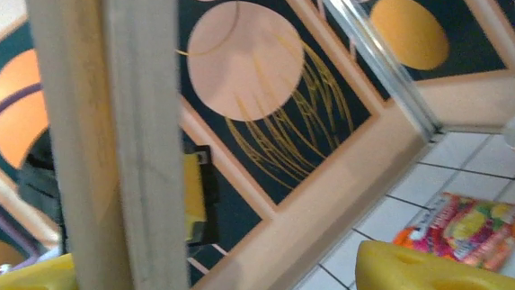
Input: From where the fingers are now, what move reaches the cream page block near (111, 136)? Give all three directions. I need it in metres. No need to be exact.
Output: 0.02 metres to the left; 0.04 metres up; 0.01 metres back
